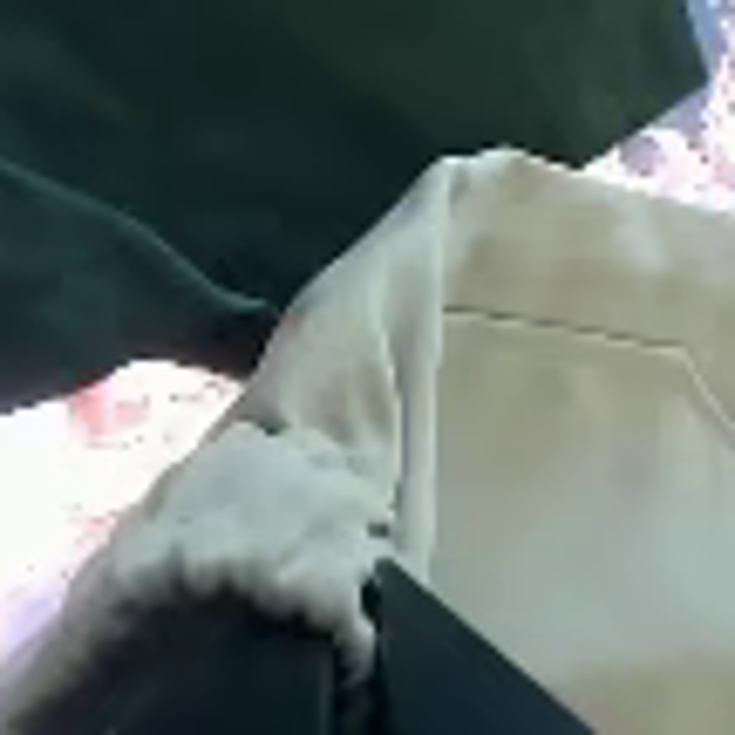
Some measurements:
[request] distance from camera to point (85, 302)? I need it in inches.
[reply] Its depth is about 11.2 in.
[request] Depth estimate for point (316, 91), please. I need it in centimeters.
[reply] The depth is 33.4 cm.
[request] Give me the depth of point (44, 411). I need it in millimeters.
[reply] I'd say 302 mm.
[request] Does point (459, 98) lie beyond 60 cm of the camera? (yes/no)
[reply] No.
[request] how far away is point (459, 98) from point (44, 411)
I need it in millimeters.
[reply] It comes to 117 mm.
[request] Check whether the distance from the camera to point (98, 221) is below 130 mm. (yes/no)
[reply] No.
